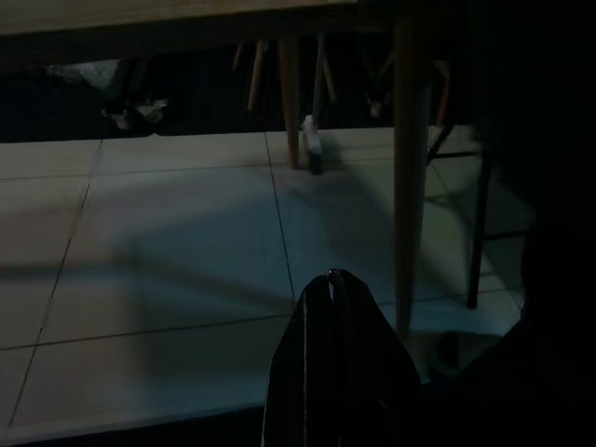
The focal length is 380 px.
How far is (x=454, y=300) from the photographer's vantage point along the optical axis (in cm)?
91.0

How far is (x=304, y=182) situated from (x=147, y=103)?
66.8 centimetres

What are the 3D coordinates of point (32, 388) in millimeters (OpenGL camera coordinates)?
(-546, -341, -732)

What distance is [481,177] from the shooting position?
0.824 m

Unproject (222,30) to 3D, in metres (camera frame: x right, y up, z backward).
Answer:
(-0.063, 0.148, -0.287)

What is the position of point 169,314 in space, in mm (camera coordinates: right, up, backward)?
(-311, -221, -854)

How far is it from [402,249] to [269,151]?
720 millimetres

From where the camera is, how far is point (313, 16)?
303mm

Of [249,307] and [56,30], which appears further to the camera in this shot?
[249,307]

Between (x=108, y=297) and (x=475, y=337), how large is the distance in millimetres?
860

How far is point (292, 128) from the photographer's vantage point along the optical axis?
1073mm

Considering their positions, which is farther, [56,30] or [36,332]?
[36,332]

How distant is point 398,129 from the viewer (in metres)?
0.501

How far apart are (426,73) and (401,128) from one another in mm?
79

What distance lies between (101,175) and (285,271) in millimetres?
675

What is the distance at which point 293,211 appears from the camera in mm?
1061

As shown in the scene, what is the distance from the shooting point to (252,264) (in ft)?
3.088

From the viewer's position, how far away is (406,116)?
1.581 feet

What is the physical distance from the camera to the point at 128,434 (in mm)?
687

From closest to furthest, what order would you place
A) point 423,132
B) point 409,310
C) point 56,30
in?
1. point 56,30
2. point 423,132
3. point 409,310

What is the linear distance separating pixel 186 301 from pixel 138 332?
124 mm

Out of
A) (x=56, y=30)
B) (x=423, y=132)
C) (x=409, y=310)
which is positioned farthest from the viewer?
(x=409, y=310)

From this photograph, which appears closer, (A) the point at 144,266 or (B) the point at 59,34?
(B) the point at 59,34
